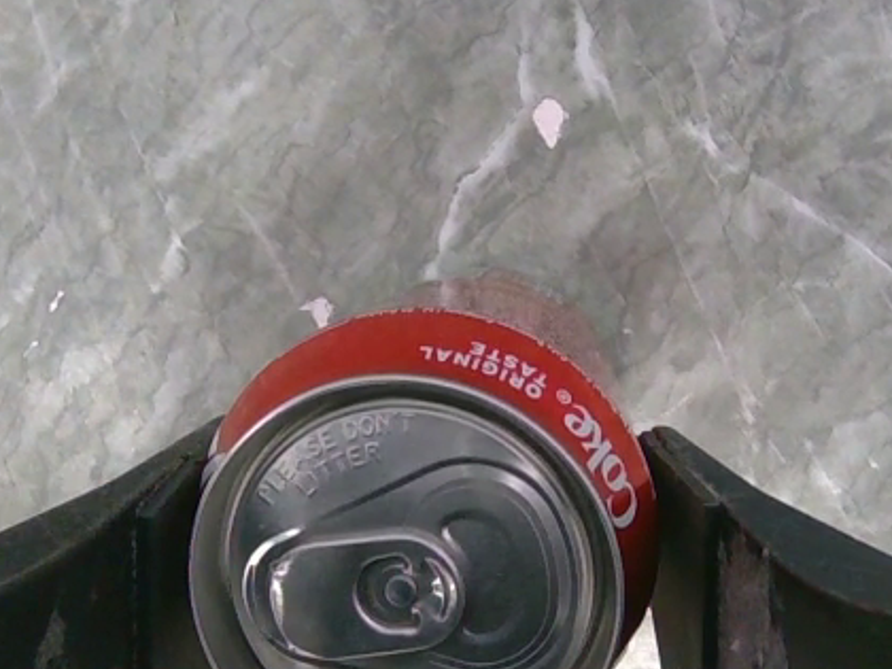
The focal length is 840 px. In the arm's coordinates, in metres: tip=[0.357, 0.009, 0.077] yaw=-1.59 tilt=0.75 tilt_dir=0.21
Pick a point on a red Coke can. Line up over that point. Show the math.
Red Coke can: pixel (410, 578)
Spot straight below the gripper: (461, 432)
Error right in the picture ≈ 0.003 m
Error up in the picture ≈ -0.008 m
Picture right, in the arm's axes = (cos(yaw), sin(yaw)) = (cos(-1.59), sin(-1.59)) = (-0.019, -1.000)
Picture up, in the arm's axes = (-sin(yaw), cos(yaw)) = (1.000, -0.019)
Move = error right · picture right + error up · picture up = 0.003 · (-0.019, -1.000) + (-0.008) · (1.000, -0.019) = (-0.008, -0.003) m
Goal = tip + move = (0.357, 0.009) + (-0.008, -0.003) = (0.349, 0.006) m
Length of the move = √((-0.008)² + (-0.003)²) = 0.009 m
Lined up already (within 0.02 m)? 0.009 < 0.02, so yes
